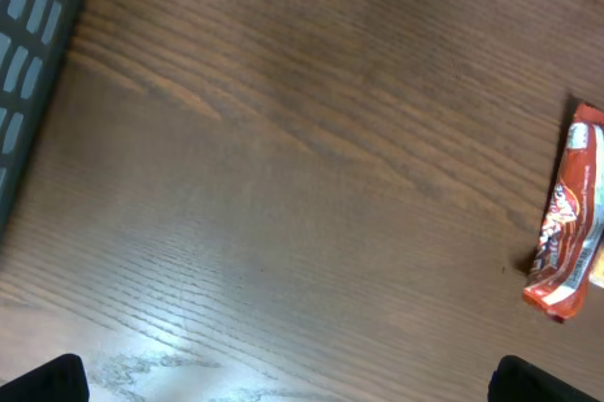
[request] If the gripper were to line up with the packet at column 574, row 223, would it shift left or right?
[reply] Right.
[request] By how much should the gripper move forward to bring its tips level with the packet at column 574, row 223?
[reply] 22 centimeters.
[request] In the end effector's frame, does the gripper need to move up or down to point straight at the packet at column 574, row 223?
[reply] Down.
